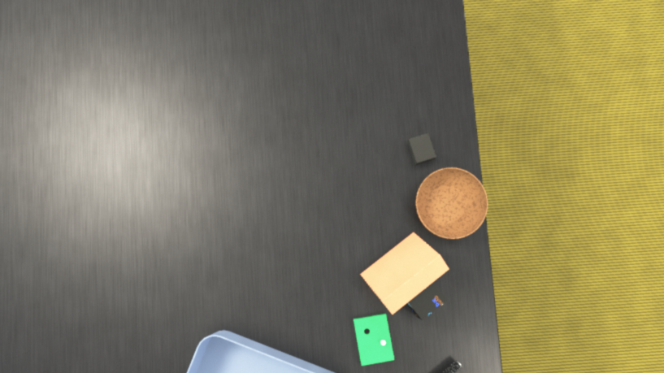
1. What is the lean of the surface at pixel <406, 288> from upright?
56 deg
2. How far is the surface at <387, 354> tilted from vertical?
90 deg
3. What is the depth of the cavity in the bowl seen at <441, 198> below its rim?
4.2 cm
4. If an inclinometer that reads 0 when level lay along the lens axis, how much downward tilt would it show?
81 deg
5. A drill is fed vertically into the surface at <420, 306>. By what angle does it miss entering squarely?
0 deg
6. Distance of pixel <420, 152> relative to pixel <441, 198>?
9.1 cm
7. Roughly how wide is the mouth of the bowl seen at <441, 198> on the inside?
12.0 cm
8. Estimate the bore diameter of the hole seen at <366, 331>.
1.0 cm
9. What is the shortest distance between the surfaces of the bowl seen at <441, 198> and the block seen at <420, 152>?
3.1 cm
